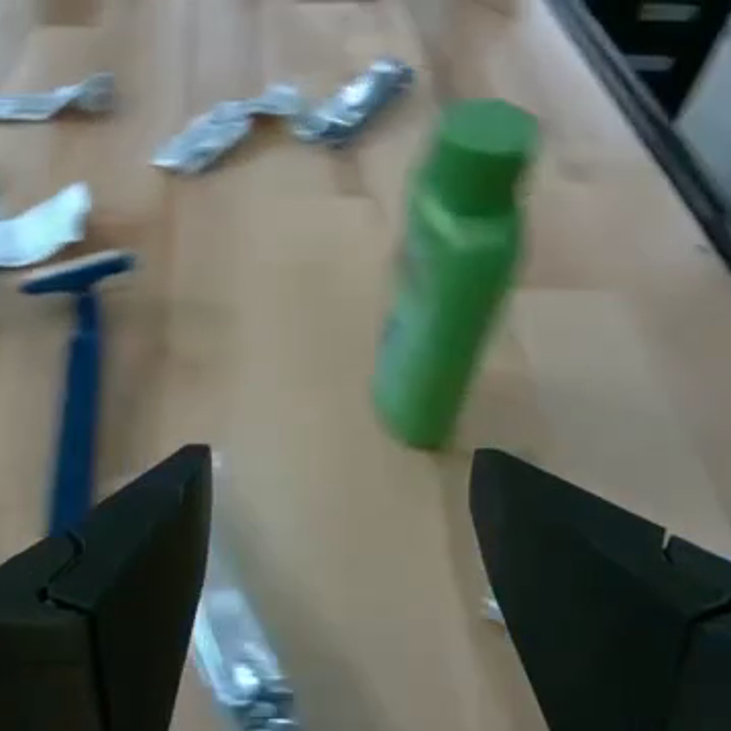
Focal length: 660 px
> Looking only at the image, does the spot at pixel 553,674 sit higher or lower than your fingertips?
lower
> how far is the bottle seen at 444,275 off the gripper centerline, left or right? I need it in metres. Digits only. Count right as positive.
0.03
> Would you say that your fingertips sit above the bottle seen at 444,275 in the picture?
no
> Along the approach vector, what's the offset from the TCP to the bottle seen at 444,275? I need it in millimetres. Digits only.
56
